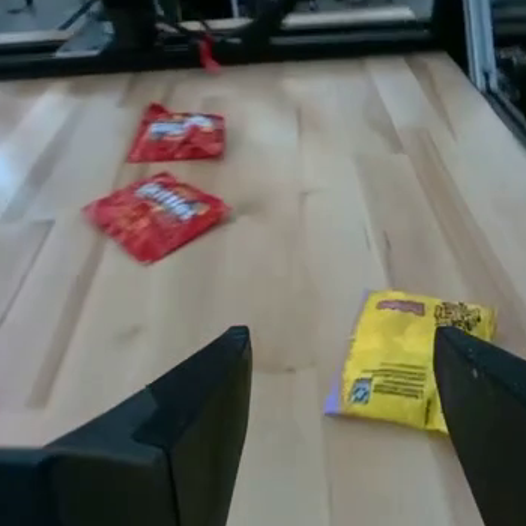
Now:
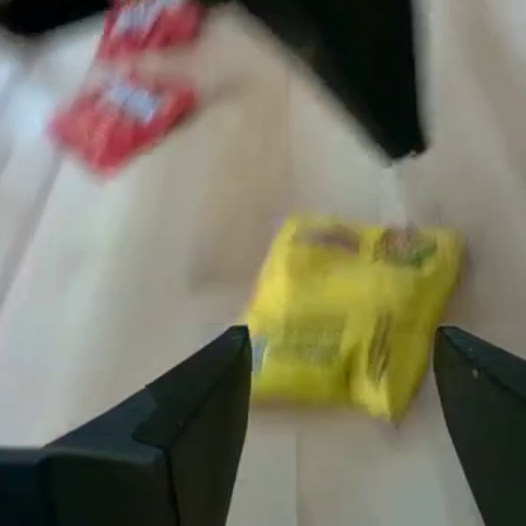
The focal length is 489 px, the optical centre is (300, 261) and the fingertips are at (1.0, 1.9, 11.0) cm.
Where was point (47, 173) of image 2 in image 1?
[90, 252]
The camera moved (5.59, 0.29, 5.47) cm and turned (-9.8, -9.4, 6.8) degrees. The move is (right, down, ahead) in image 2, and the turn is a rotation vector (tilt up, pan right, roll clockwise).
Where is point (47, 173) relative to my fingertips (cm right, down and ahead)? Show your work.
In image 1: (90, 252)
Lens distortion: small
Corrected for the turn = (90, 252) rotated by (9.8, 9.4, -6.8) degrees = (173, 190)
Disparity in x = 173 − 47 = 126 px
Pixels from centre = 173 − 300 = -127 px
Depth = (focal length × move right − pixels from centre × move ahead) / disparity = (489 × 5.59 − (-127) × 5.47) / 126 = (2733.51 − (-694.69)) / 126 = 3428.2 / 126 = 27.2 cm
Right of the camera ≈ -14.3 cm
Down from the camera ≈ -4.9 cm
Offset = (right, down, depth) − fingertips = (-14.3, -4.9, 27.2) − (1.0, 1.9, 11.0) = (-15.3, -6.8, 16.2) cm
Between the fingers? no
